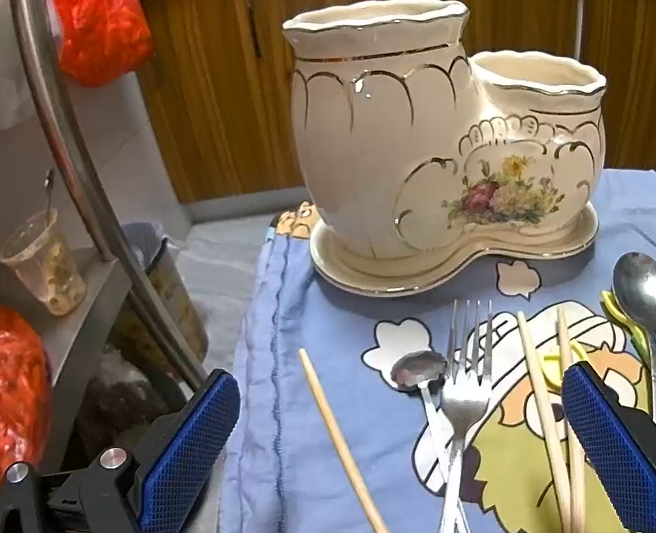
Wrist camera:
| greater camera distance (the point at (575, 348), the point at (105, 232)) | point at (105, 232) |
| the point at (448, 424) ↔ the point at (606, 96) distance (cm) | 94.2 |
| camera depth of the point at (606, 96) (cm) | 72.3 |
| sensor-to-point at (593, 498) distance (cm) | 11.9 |
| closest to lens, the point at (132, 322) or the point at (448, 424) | point at (448, 424) |
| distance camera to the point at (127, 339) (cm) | 66.2 |
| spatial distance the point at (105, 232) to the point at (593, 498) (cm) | 45.2 |
